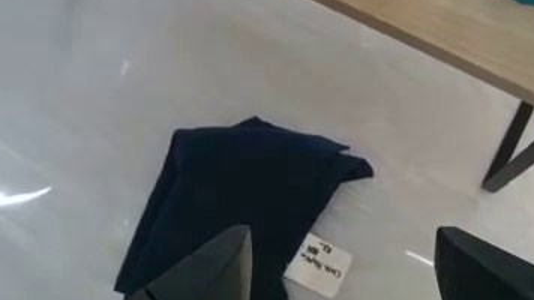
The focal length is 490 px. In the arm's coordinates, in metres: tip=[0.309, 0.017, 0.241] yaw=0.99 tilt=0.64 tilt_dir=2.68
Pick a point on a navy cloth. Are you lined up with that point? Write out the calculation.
Navy cloth: pixel (239, 201)
Where the gripper would land, going straight down: (353, 287)
Offset right in the image ~ -0.076 m
Offset up in the image ~ 0.056 m
Image right, in the arm's axes = (cos(yaw), sin(yaw)) = (cos(0.99), sin(0.99)) = (0.549, 0.836)
Image up, in the arm's axes = (-sin(yaw), cos(yaw)) = (-0.836, 0.549)
Move = offset right * image right + offset up * image up = -0.076 * (0.549, 0.836) + 0.056 * (-0.836, 0.549) = (-0.089, -0.033) m
Target = tip + move = (0.309, 0.017) + (-0.089, -0.033) = (0.220, -0.016) m
Length of the move = sqrt((-0.089)**2 + (-0.033)**2) = 0.095 m
Lined up (within 0.02 m)? 0.095 >= 0.02, so no
